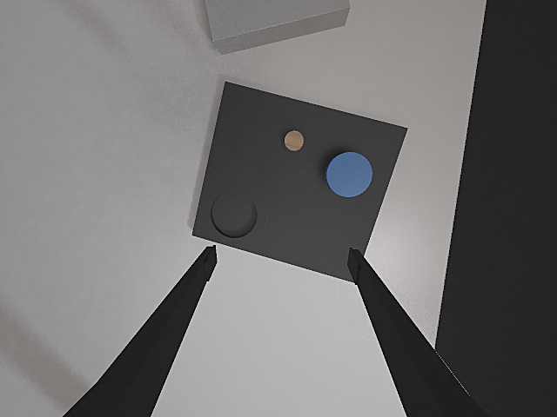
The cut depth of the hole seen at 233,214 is 0.006 m.
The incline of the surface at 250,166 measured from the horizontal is 0 degrees.
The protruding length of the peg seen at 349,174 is 0.017 m.
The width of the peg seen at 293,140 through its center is 0.017 m.
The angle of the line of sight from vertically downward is 10 degrees.
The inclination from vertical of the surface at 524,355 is 0 degrees.
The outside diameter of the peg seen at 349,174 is 0.038 m.
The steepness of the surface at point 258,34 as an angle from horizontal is 89 degrees.
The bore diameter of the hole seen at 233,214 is 0.047 m.
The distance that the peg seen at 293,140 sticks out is 0.006 m.
